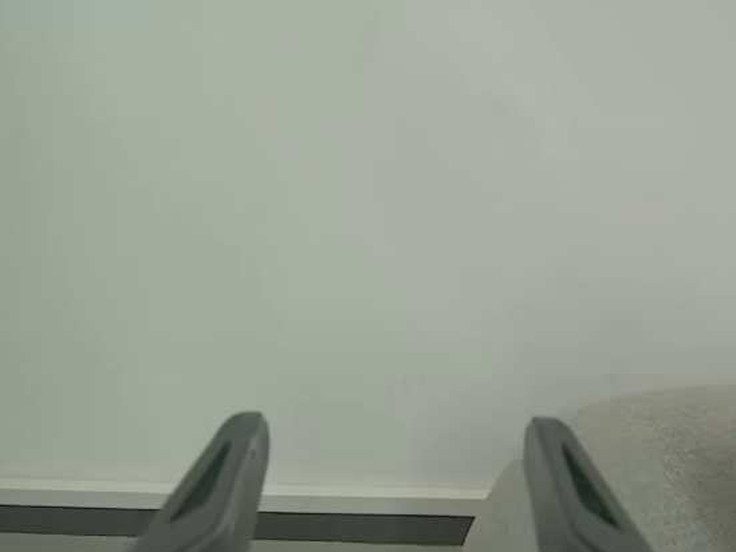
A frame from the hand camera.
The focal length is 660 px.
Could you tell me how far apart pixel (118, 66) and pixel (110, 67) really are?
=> The distance of pixel (118, 66) from pixel (110, 67) is about 0.6 cm.
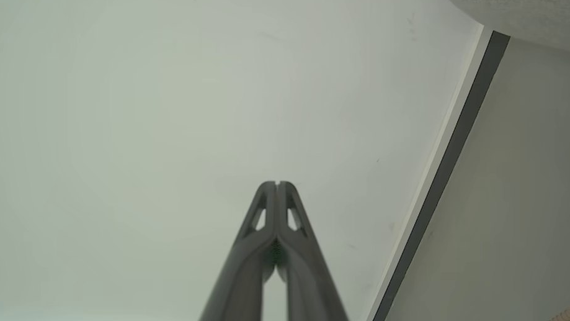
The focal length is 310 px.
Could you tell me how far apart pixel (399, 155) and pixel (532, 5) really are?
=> The distance of pixel (399, 155) from pixel (532, 5) is about 51.1 cm.
